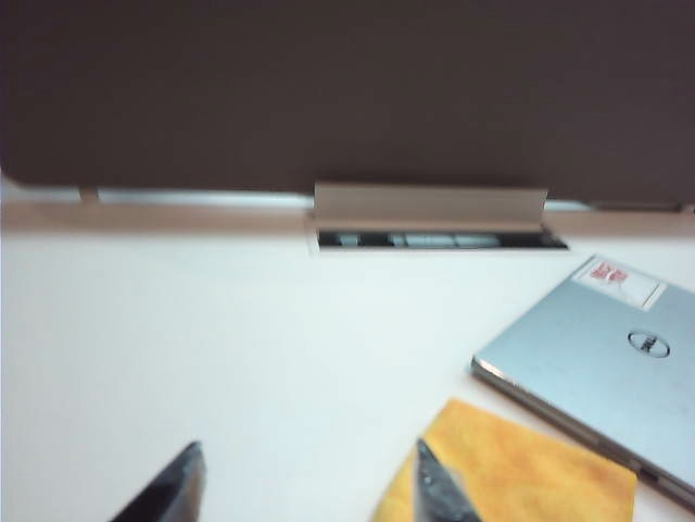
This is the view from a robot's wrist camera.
In the gripper's forward direction, the gap from the tips to the yellow rag located at x=521, y=469 measures 181 millimeters.
With the gripper as reference, the yellow rag located at x=521, y=469 sits to the right.
In the end effector frame, the vertical misalignment between the approach axis and the yellow rag located at x=521, y=469 is 229 millimeters down.
